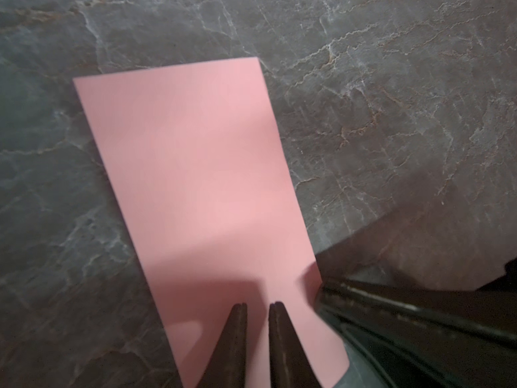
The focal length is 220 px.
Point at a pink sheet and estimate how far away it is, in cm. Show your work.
Pixel: (184, 125)
Edges: (136, 252), (297, 204)
Apparent size = √((297 - 136)² + (252 - 204)²) = 168 px
Real size ≈ 7.8 cm
Distance from the camera = focal length · real size / apparent size = 220 · 7.8 / 168 = 10.2 cm
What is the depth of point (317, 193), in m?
0.12
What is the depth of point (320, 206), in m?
0.12
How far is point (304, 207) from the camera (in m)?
0.12
